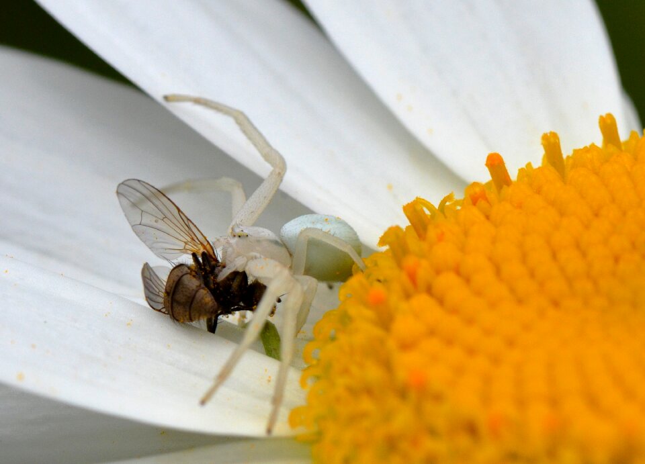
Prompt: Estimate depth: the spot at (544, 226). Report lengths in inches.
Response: 1.4 in

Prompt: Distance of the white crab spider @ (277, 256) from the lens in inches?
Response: 1.6 in

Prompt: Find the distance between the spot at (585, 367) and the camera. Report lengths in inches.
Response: 1.3 in

